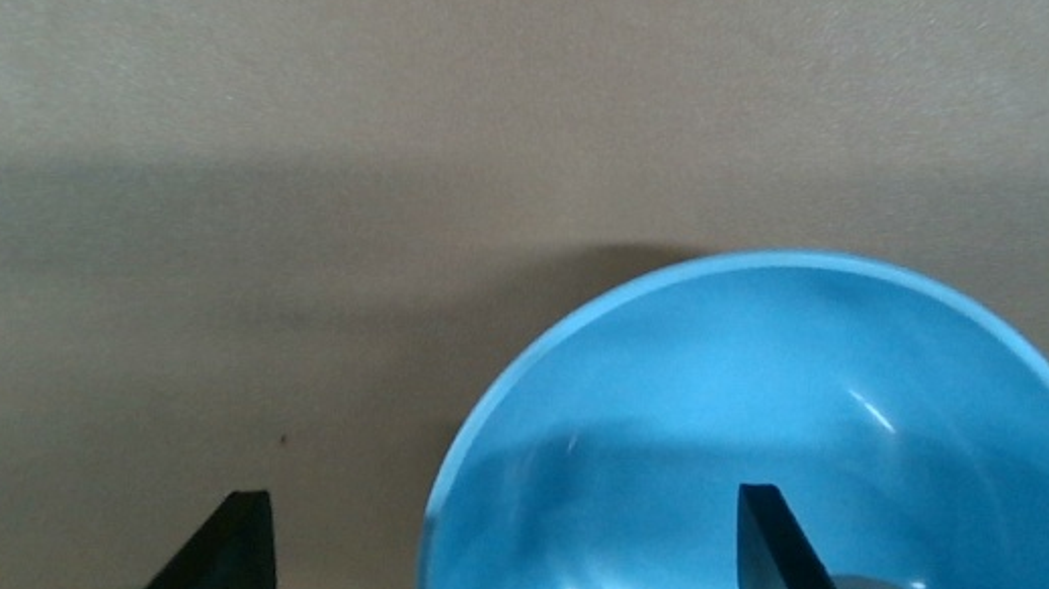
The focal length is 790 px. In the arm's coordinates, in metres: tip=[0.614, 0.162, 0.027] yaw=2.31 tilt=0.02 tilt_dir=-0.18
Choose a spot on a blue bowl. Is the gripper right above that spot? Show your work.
Blue bowl: at (942, 470)
Where the gripper would land: (513, 479)
Offset right in the image ≈ 0.098 m
Offset up in the image ≈ -0.001 m
Image right, in the arm's axes = (cos(yaw), sin(yaw)) = (cos(2.31), sin(2.31)) = (-0.674, 0.739)
Image up, in the arm's axes = (-sin(yaw), cos(yaw)) = (-0.739, -0.674)
Move = offset right × image right + offset up × image up = 0.098 × (-0.674, 0.739) + (-0.001) × (-0.739, -0.674) = (-0.065, 0.073) m
Target = tip + move = (0.614, 0.162) + (-0.065, 0.073) = (0.549, 0.235) m
Distance to move = √((-0.065)² + 0.073²) = 0.098 m
Lined up (within 0.02 m)? 0.098 ≥ 0.02, so no
